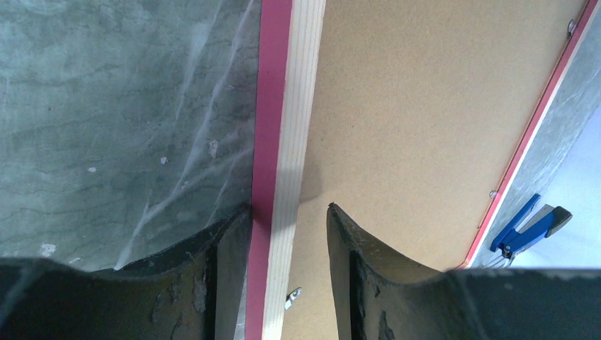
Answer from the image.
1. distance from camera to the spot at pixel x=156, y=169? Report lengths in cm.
Its depth is about 11.6 cm.
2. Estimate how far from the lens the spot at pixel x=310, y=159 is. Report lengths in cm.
Somewhere near 15.2 cm.
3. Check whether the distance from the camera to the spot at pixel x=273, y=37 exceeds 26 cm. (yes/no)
No
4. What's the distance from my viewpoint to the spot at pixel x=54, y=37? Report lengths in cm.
Estimated at 8.3 cm.
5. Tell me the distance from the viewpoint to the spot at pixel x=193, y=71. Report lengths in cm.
It's roughly 10.9 cm from the lens.
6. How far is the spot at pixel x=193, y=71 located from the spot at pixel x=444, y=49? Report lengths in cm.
About 14.9 cm.
